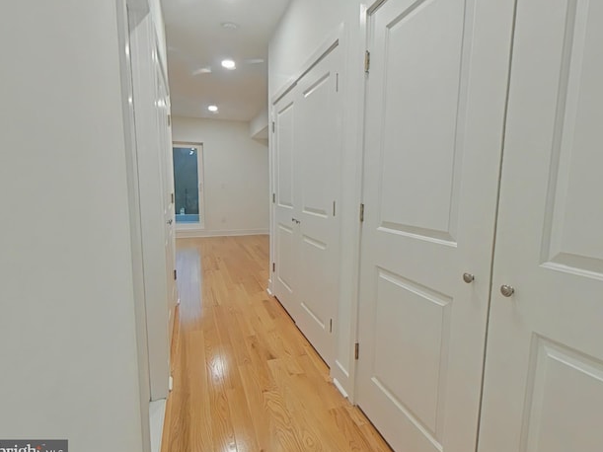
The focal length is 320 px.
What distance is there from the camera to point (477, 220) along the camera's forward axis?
3.24 feet

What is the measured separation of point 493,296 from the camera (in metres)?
0.94

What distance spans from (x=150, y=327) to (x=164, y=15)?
2.65m

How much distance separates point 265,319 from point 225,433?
4.45 ft

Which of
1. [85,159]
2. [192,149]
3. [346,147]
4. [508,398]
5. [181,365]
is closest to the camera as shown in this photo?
[85,159]

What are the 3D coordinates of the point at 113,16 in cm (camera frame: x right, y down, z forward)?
(-48, -54, 84)

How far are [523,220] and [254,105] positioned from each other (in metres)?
5.70

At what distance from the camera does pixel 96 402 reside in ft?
2.06

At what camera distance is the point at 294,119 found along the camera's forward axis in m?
2.62

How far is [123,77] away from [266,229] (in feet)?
23.1

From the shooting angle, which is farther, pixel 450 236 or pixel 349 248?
pixel 349 248

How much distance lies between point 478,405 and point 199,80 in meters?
4.86

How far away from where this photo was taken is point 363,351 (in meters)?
1.64

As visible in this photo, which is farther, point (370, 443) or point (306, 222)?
point (306, 222)

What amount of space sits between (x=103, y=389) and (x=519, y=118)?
3.88 ft

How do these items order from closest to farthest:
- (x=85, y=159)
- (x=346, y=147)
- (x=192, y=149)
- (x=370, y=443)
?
(x=85, y=159) → (x=370, y=443) → (x=346, y=147) → (x=192, y=149)

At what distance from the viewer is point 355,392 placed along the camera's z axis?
1.72m

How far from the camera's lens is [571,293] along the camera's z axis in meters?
0.75

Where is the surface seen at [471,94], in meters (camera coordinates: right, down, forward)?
(0.53, -0.41, 1.00)

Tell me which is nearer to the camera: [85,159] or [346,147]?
[85,159]

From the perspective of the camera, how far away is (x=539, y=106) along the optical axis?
2.62ft

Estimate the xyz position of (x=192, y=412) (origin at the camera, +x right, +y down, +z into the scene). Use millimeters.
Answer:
(-568, 976, 1695)

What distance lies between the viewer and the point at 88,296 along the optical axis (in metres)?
0.60
